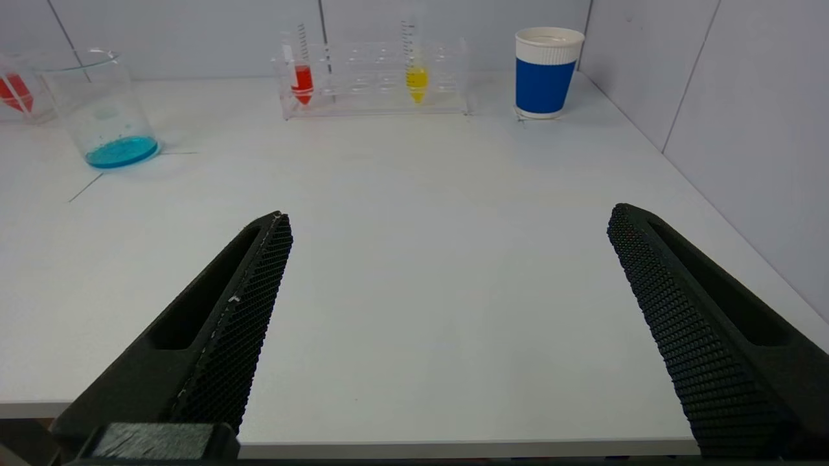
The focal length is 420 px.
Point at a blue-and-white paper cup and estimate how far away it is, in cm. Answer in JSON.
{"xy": [548, 46], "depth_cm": 44.7}
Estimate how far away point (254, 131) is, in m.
0.506
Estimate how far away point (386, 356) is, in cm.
25.1
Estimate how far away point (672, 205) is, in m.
0.367
